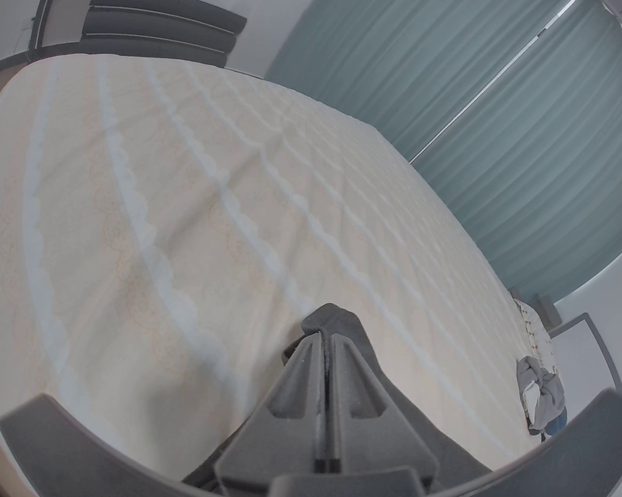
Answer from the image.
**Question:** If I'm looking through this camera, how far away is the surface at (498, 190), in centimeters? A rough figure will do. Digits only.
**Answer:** 103

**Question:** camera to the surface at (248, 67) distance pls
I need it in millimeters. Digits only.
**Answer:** 1443

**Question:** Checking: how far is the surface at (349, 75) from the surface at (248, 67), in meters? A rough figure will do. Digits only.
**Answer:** 0.96

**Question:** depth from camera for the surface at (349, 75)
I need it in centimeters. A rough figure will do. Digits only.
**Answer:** 125

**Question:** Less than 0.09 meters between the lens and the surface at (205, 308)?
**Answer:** No.

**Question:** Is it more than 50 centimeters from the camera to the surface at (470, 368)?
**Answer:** No.

